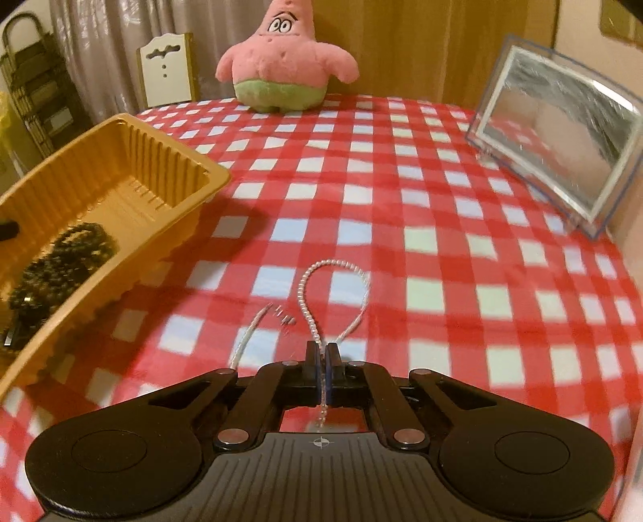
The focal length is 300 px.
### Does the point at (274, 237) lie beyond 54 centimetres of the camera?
no

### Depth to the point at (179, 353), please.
18.1 centimetres

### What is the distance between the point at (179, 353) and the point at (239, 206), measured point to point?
15.4 centimetres

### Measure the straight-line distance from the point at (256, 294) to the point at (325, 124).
30.5 centimetres

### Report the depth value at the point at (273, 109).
44.0 centimetres

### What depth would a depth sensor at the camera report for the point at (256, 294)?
21.1 centimetres

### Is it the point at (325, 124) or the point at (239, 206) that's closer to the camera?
the point at (239, 206)

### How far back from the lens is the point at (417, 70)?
42.9 centimetres

